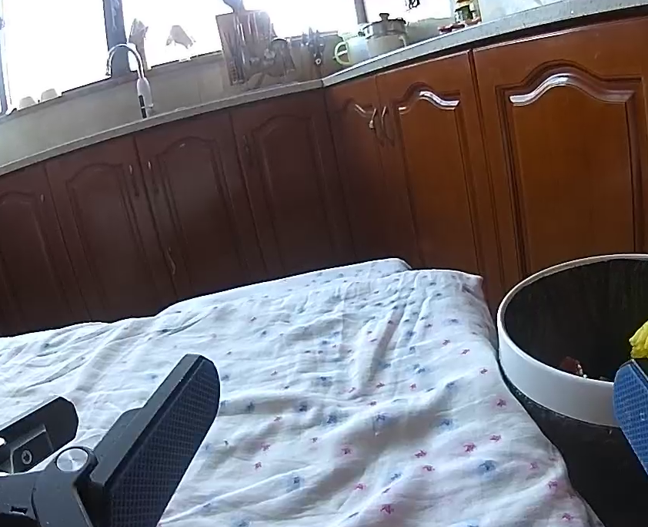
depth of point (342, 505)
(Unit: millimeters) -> 237 mm
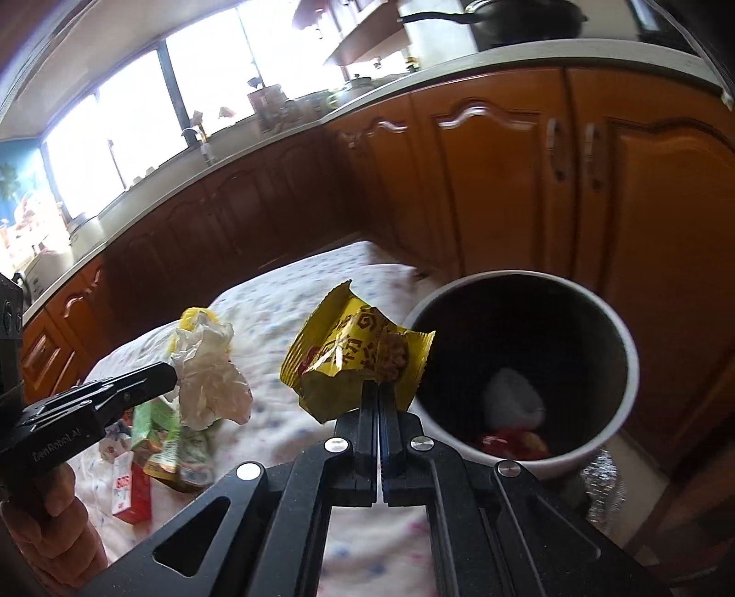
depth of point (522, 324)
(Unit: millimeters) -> 284 mm
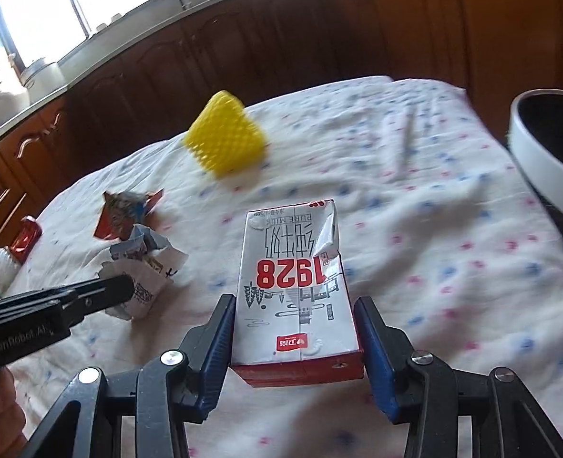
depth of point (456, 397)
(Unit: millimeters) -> 57 mm
